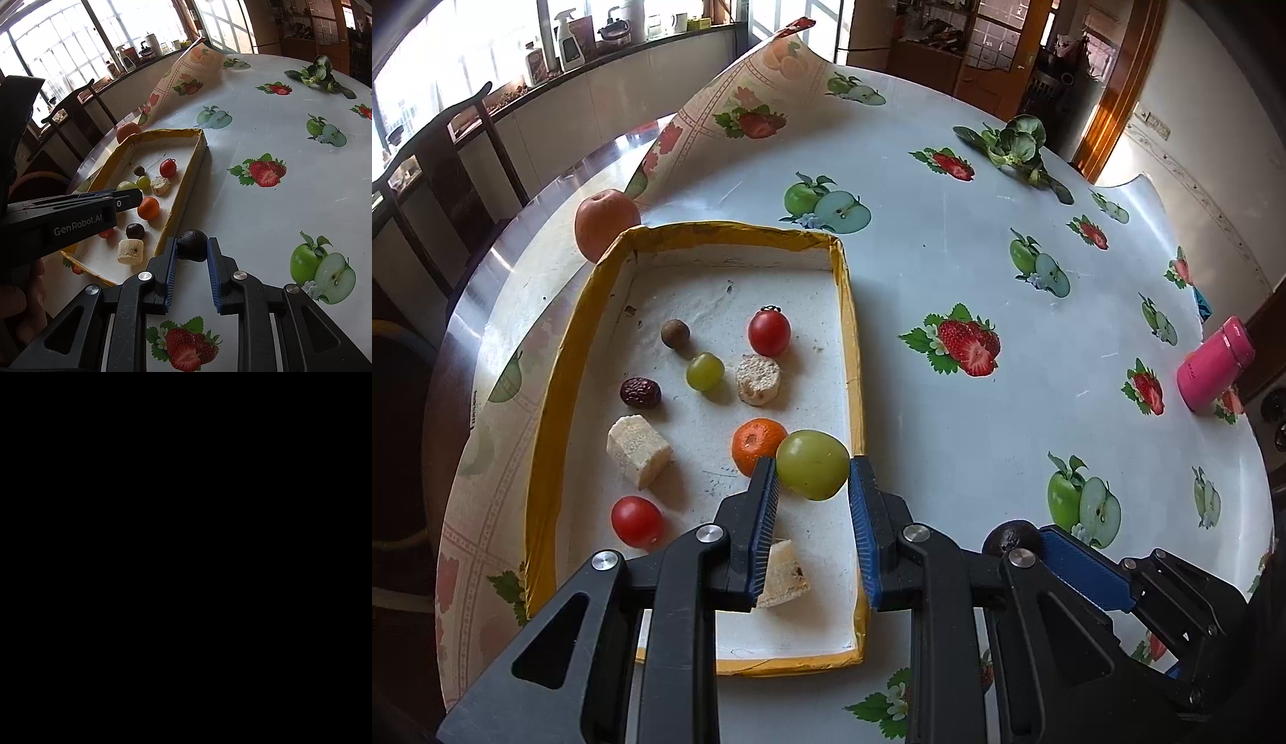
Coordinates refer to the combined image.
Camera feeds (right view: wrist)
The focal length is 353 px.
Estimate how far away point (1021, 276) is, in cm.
32.5
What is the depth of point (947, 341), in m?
0.276
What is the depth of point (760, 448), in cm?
18.8
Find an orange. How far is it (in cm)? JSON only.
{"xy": [756, 445], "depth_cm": 18.9}
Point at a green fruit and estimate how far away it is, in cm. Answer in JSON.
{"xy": [813, 464], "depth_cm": 11.3}
